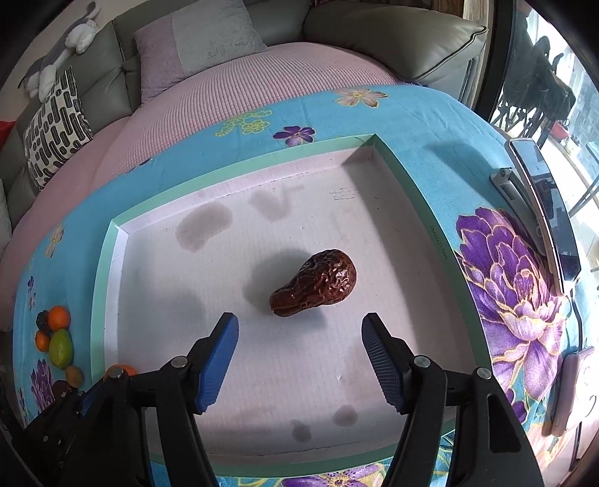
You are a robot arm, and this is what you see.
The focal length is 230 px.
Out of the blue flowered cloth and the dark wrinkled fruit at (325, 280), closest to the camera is the dark wrinkled fruit.
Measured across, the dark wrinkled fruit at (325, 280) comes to 27 mm.
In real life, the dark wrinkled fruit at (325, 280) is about 55 mm long.
